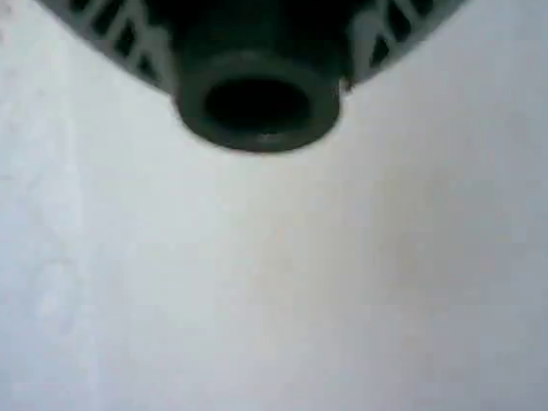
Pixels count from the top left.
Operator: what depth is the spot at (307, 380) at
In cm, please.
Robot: 28.2 centimeters
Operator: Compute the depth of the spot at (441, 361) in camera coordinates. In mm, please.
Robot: 269 millimeters
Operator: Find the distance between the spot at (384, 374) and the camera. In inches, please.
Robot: 10.8 inches
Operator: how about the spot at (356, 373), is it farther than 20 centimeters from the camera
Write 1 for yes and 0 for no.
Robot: 1
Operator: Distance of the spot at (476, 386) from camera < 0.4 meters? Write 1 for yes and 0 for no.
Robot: 1
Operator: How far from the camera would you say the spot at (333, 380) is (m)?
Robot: 0.279 meters
